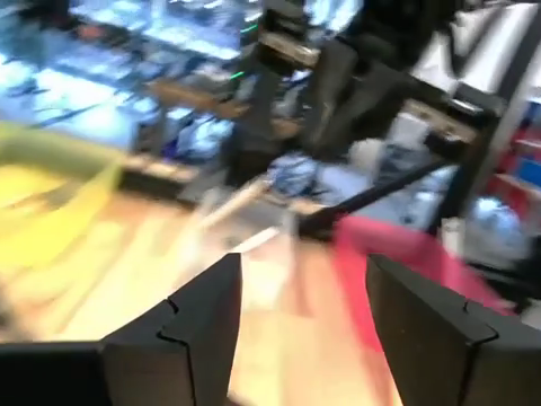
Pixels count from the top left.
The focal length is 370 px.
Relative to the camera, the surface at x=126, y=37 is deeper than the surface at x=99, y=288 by 333 cm.
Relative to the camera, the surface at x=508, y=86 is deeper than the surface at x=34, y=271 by 17 cm.
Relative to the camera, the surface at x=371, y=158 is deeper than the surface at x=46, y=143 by 354 cm.
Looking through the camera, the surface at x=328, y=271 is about 55 cm away.
